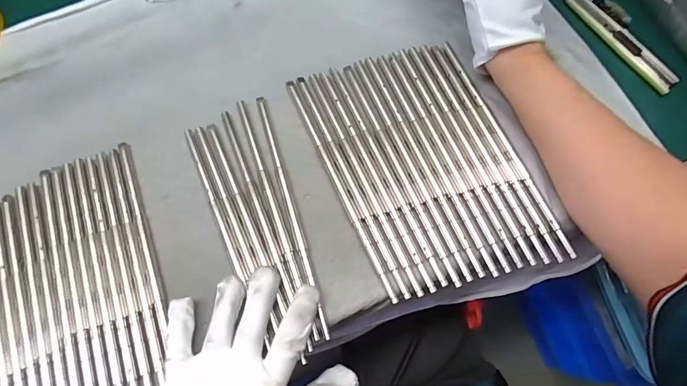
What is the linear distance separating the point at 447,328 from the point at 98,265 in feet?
1.23

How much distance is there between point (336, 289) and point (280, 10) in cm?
27.5

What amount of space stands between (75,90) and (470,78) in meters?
0.37

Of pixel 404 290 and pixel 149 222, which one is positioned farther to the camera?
pixel 149 222

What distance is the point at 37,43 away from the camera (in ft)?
1.27

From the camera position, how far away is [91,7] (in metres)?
0.40

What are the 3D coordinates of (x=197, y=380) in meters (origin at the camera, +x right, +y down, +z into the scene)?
(-0.099, 0.128, 0.267)

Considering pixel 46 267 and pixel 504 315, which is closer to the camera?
pixel 46 267

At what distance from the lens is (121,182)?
1.113ft

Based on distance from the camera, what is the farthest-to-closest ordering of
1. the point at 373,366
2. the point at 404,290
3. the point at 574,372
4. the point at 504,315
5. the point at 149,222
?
the point at 504,315 → the point at 574,372 → the point at 373,366 → the point at 149,222 → the point at 404,290

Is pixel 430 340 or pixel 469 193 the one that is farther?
pixel 430 340

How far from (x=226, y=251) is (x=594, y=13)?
384mm

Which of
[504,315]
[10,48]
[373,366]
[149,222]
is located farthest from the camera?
[504,315]

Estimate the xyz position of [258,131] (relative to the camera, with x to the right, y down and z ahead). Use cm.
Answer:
(-7.4, -5.4, 34.5)

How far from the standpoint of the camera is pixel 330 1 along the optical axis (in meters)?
0.39

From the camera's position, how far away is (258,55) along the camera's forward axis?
1.248ft

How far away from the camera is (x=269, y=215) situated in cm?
32.1

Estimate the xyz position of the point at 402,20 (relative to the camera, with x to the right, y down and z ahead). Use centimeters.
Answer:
(5.7, -16.7, 37.9)

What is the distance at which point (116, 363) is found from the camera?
0.29 m

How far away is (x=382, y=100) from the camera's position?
347mm

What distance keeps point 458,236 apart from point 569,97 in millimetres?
128

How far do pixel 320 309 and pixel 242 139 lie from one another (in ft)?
0.52

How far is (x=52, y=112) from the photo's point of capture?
36.5cm
